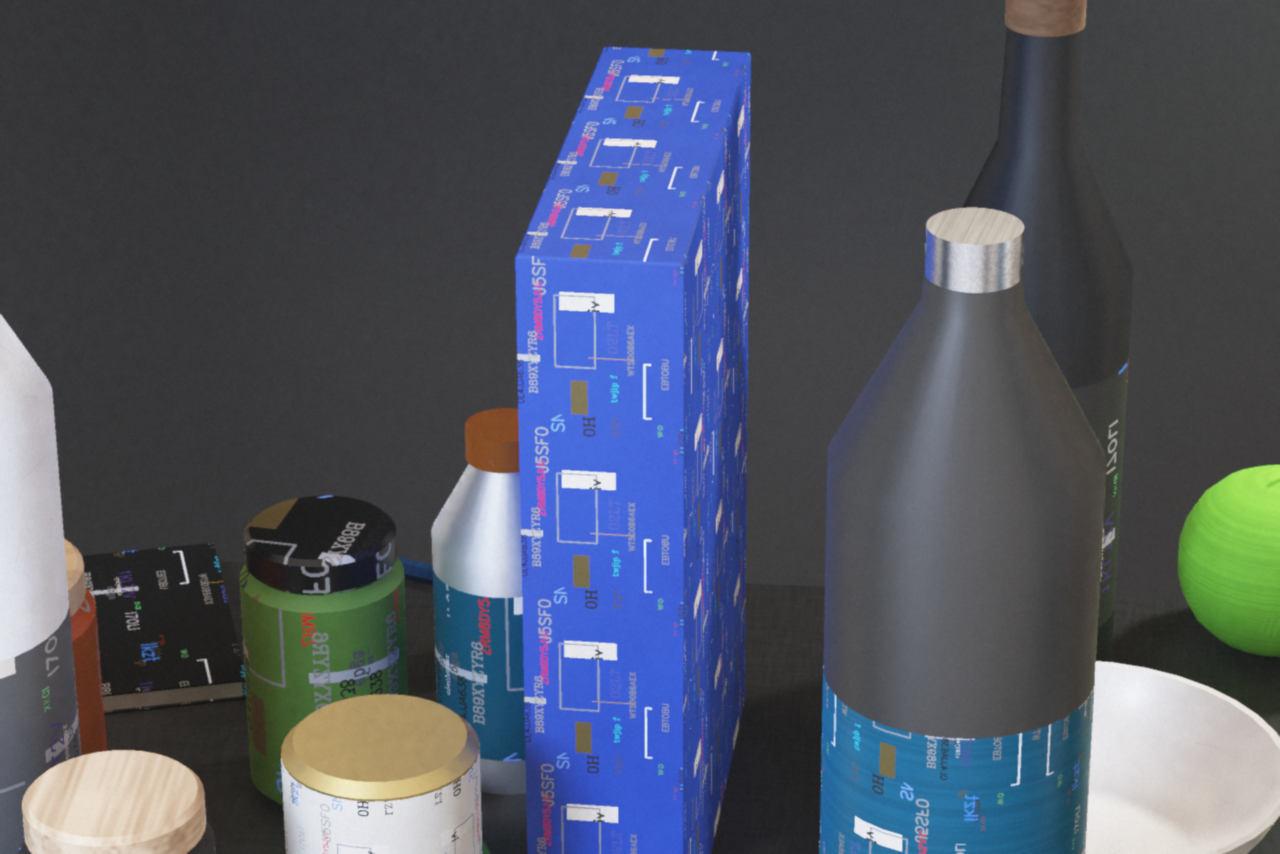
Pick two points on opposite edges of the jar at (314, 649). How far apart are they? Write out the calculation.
True span ~ 6.1 cm
Edge pixels: (244, 653), (406, 644)
Span in the image = sqrt((406 - 244)**2 + (653 - 644)**2) = 162 px
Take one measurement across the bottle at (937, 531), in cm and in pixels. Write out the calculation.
True span ~ 8.6 cm
Edge pixels: (826, 529), (1102, 535)
Span in the image = sqrt((1102 - 826)**2 + (535 - 529)**2) = 276 px
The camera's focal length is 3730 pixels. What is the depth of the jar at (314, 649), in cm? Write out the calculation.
Depth = focal length * true span / span in the image = 3730 * 6.1 / 162 = 140.5 cm
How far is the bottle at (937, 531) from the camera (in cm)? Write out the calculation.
Depth = focal length * true span / span in the image = 3730 * 8.6 / 276 = 116.2 cm
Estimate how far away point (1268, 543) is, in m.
1.494
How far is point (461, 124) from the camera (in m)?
1.857
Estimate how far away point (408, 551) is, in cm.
196.4
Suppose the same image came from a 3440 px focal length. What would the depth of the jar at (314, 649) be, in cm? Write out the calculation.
Depth = focal length * true span / span in the image = 3440 * 6.1 / 162 = 129.5 cm
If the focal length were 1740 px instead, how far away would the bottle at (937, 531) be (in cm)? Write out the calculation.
Depth = focal length * true span / span in the image = 1740 * 8.6 / 276 = 54.2 cm
